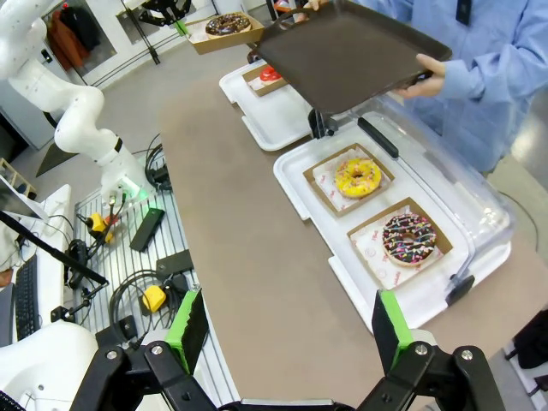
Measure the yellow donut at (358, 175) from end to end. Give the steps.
Real size ≈ 9.1 cm
Edge pixels: (337, 187), (377, 167)
Size in the image = √((377 - 337)² + (187 - 167)²) = 45 px
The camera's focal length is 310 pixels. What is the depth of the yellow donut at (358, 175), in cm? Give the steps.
Depth = focal length · real size / size in the image = 310 · 9.1 / 45 = 62.7 cm
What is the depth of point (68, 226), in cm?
100.4
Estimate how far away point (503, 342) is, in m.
0.381
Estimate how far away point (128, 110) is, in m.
2.938
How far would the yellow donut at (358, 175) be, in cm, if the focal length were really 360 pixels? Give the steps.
Depth = focal length · real size / size in the image = 360 · 9.1 / 45 = 72.8 cm
